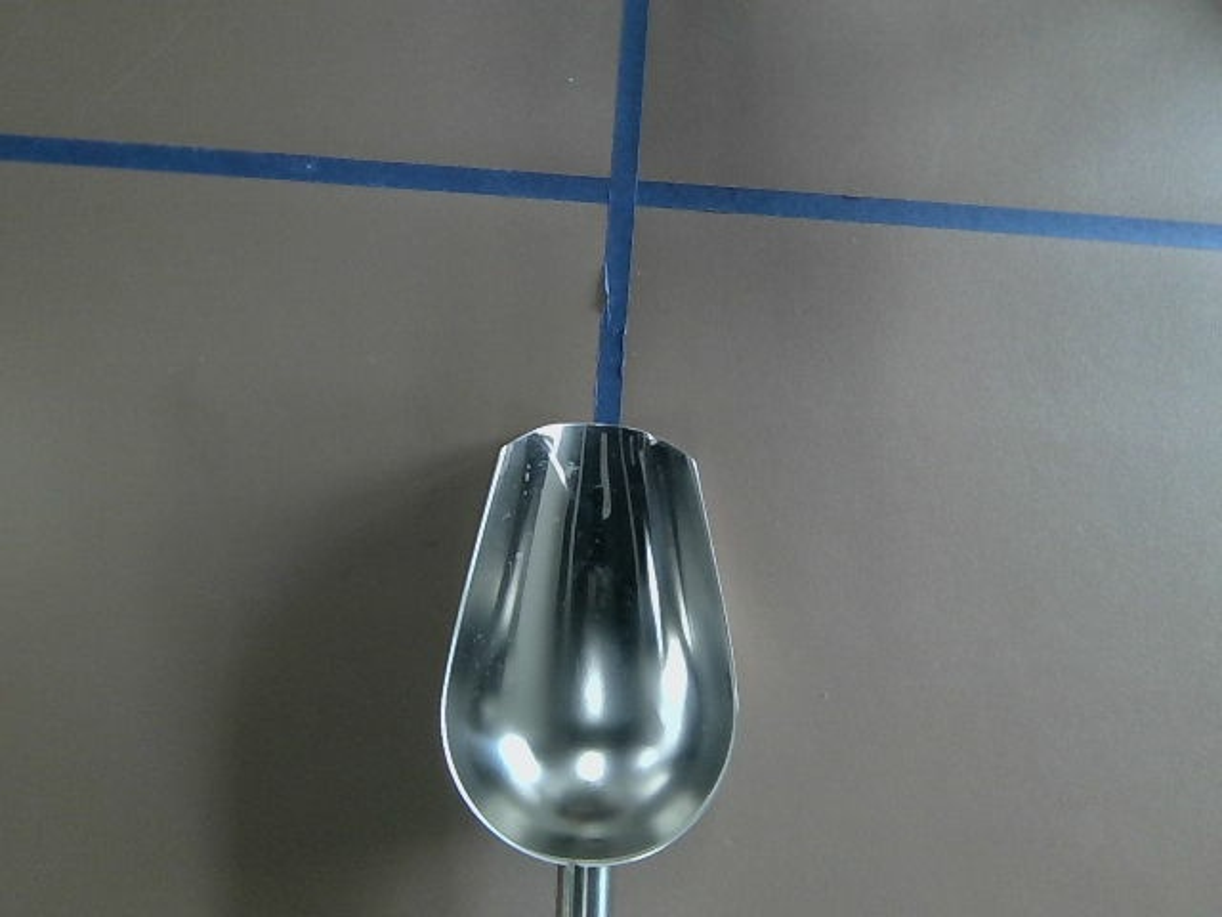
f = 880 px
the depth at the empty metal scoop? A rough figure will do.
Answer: Seen from the camera, the empty metal scoop lies at a depth of 306 mm.
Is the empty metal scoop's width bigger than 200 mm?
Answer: No.
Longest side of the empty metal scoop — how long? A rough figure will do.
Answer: The maximum extent of the empty metal scoop is roughly 151 mm.
